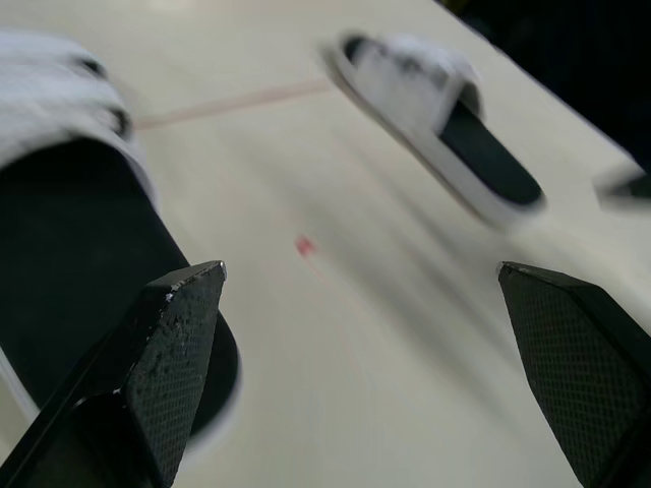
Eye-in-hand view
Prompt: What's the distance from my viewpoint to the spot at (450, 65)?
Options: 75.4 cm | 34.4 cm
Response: 34.4 cm

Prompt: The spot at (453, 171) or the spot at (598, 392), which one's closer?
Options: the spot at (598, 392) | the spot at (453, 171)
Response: the spot at (598, 392)

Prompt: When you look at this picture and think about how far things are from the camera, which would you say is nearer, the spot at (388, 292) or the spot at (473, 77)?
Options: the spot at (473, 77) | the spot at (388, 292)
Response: the spot at (388, 292)

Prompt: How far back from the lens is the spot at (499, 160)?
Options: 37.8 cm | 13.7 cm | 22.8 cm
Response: 37.8 cm

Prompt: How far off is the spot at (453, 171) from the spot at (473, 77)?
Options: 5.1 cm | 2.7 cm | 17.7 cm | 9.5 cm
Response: 9.5 cm

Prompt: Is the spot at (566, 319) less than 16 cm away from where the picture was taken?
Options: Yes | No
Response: Yes

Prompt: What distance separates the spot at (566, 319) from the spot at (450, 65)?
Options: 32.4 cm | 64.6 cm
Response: 32.4 cm

